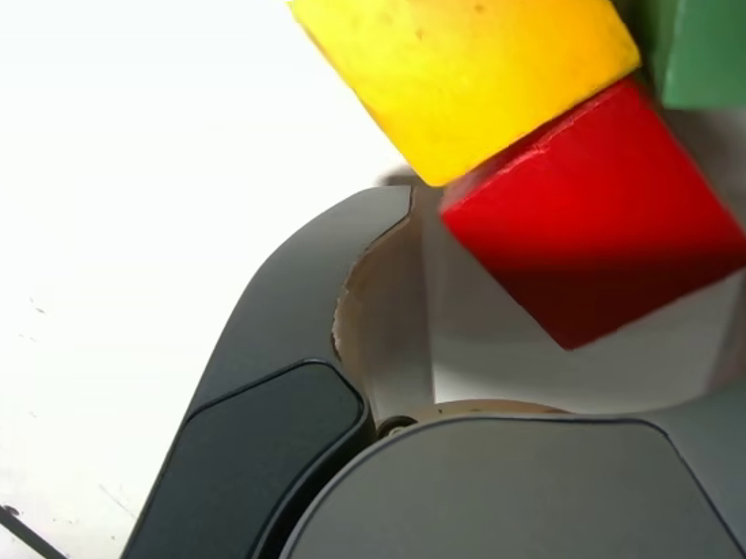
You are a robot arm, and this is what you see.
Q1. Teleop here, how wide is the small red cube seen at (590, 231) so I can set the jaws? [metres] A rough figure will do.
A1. 0.04

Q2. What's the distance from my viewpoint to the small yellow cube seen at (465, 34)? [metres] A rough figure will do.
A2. 0.08

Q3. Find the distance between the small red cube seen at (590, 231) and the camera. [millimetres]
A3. 98

